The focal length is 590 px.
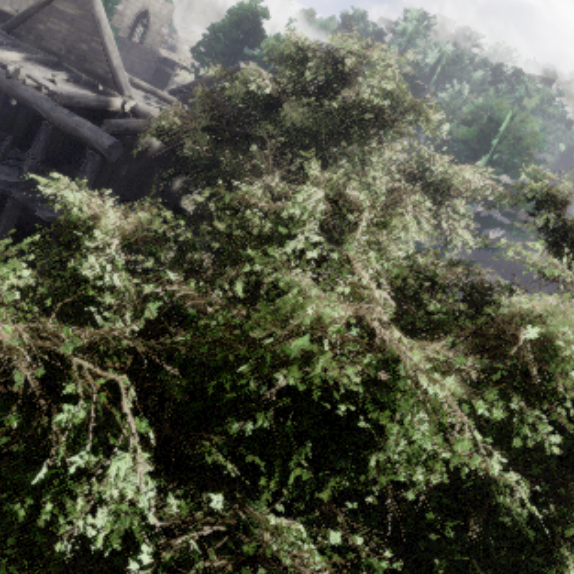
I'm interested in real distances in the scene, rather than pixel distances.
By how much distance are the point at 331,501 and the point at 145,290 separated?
2.52m

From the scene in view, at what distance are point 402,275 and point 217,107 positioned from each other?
9.37 m

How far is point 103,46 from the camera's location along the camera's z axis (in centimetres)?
1765

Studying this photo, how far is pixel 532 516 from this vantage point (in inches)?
212

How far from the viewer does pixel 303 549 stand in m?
4.17

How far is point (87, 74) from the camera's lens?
59.6 feet

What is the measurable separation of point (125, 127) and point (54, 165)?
16.5 feet

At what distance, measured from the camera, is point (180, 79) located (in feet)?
229

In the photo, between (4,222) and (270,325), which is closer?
(270,325)

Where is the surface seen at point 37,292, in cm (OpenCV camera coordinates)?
(-243, 3, 552)

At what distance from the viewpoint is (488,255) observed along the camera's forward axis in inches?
1853

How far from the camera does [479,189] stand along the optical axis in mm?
12914

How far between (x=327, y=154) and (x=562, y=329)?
10.1 m

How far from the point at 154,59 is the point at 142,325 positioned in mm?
44717

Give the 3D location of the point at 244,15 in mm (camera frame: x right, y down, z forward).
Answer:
(-3303, -21179, 43211)

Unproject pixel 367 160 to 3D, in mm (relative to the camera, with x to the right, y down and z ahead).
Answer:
(1914, -3158, 14269)

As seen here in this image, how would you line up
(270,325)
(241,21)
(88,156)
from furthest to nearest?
(241,21) → (88,156) → (270,325)

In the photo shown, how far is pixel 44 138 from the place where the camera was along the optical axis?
15499 mm

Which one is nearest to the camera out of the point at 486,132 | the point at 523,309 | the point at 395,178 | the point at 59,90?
the point at 523,309

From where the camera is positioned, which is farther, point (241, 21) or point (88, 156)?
point (241, 21)

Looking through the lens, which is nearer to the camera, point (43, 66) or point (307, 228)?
point (307, 228)

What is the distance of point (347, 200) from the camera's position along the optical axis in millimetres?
6924

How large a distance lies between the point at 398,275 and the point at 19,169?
13970 mm
